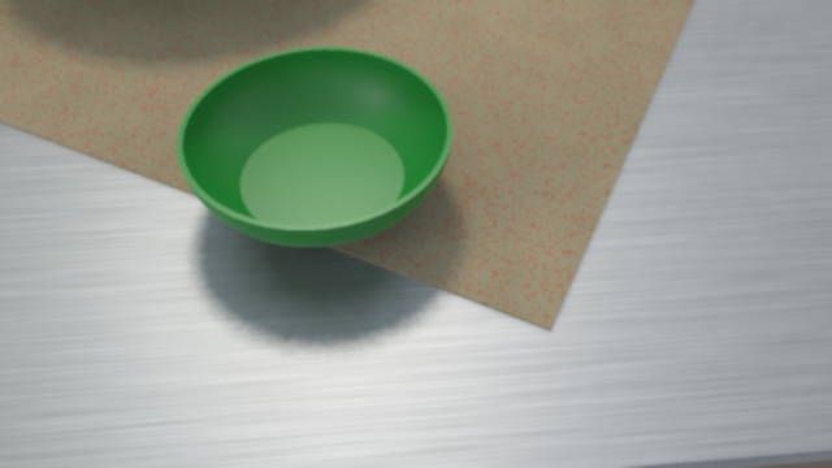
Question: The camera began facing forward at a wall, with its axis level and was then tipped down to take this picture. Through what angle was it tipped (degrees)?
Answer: About 49 deg

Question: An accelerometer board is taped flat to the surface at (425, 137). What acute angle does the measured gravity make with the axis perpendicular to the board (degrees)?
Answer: About 52 deg

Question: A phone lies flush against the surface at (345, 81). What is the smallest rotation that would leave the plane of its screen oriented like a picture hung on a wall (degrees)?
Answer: About 32 deg

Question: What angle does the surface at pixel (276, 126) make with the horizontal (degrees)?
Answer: About 37 deg

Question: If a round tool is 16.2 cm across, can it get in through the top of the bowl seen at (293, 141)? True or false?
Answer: False

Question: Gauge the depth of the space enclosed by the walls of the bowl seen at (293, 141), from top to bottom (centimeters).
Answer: About 2.2 cm

